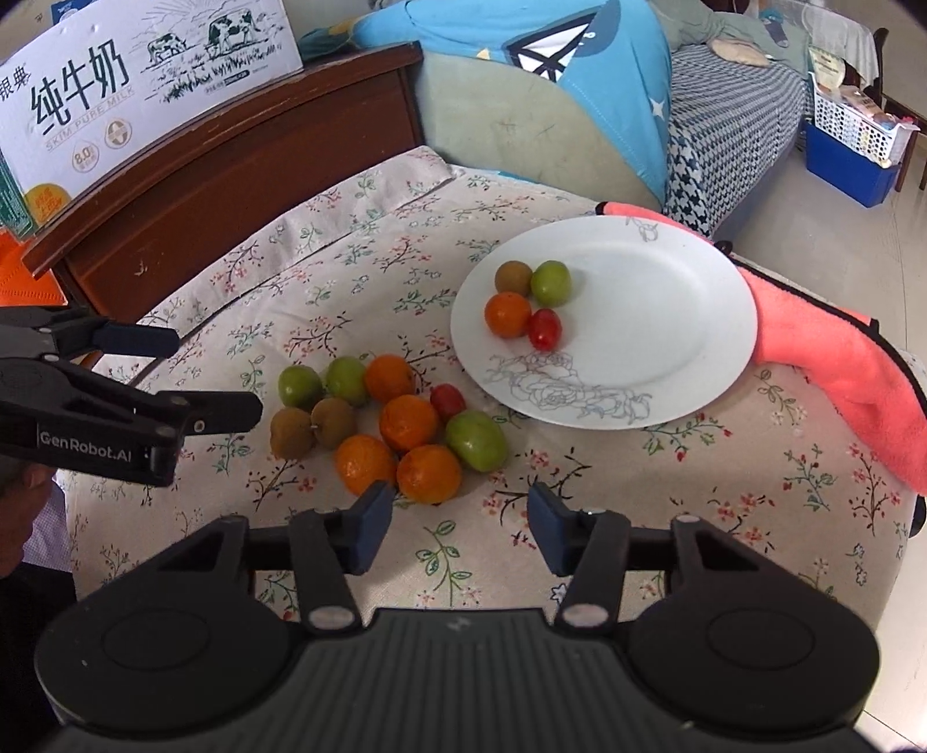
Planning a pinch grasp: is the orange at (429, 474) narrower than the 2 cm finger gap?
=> no
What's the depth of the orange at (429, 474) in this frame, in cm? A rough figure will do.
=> approx. 20 cm
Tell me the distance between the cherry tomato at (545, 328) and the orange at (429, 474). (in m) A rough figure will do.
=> approx. 0.12 m
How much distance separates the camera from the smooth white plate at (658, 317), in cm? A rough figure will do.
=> approx. 26 cm
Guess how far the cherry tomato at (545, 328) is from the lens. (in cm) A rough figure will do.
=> approx. 26 cm
